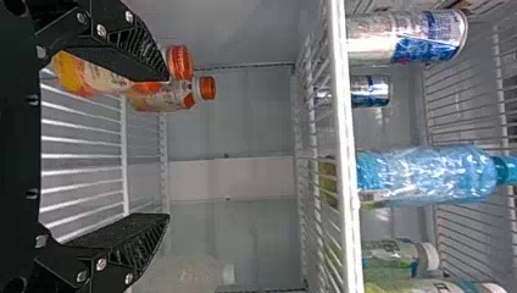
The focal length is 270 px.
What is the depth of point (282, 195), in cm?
55.7
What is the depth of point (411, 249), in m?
0.391
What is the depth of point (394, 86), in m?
0.569
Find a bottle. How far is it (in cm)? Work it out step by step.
Location: (422, 175)
Edge pixels: (435, 147), (439, 203)
Size in pixels = sqrt((439 - 435)**2 + (203 - 147)**2) = 56 px
Physical size ~ 5.9 cm
Depth = focal length * physical size / size in pixels = 270 * 5.9 / 56 = 28.4 cm
